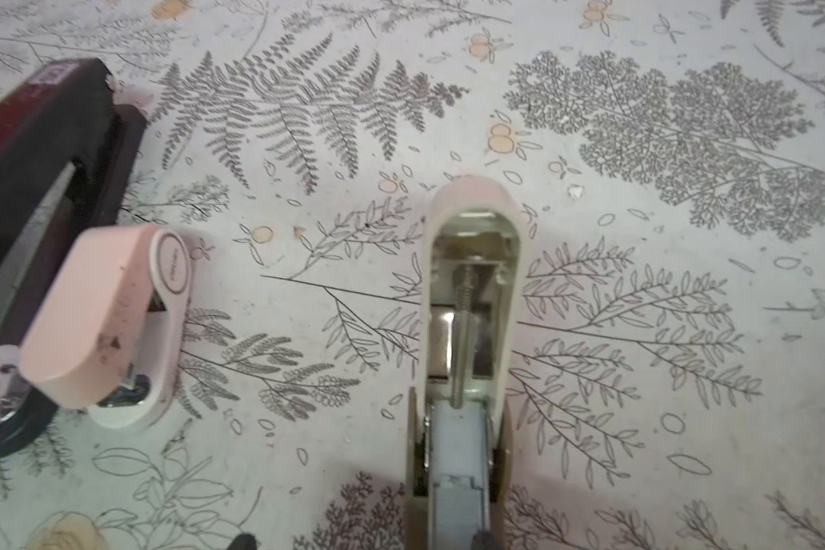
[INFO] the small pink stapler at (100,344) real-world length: 61 mm
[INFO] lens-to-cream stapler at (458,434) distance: 115 mm
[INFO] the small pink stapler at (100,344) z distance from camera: 119 mm
